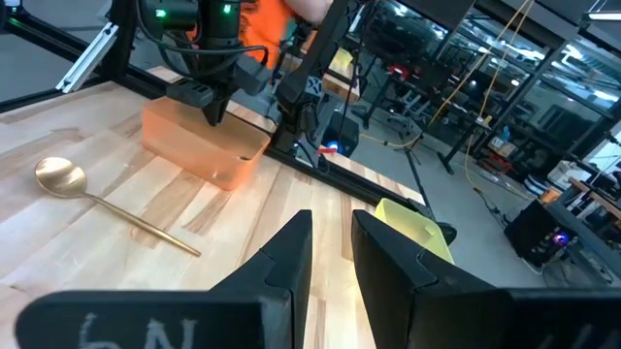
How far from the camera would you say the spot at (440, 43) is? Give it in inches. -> Around 149.3 in.
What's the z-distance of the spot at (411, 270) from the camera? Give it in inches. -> Around 2.6 in.
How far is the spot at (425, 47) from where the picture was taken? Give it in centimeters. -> Around 382.4 cm.
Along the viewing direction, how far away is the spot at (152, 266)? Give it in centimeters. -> Around 34.0 cm.
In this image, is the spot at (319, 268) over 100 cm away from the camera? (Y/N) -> N.
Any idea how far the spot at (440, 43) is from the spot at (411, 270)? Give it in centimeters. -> Around 433.6 cm.
